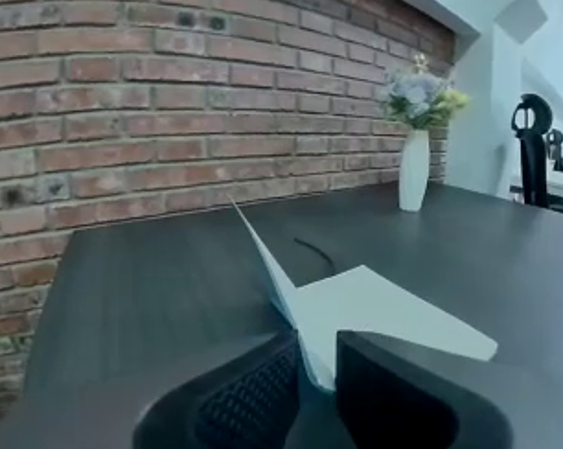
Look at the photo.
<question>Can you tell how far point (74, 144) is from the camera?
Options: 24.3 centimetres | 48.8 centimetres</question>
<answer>48.8 centimetres</answer>
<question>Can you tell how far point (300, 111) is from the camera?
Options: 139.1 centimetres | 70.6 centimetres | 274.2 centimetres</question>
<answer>70.6 centimetres</answer>
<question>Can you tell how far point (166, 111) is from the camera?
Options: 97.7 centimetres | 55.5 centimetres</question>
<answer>55.5 centimetres</answer>
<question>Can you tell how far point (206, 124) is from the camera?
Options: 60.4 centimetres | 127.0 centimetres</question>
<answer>60.4 centimetres</answer>
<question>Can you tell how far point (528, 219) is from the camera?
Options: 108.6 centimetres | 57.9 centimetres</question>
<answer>57.9 centimetres</answer>
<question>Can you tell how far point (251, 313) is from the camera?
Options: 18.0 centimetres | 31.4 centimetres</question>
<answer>31.4 centimetres</answer>
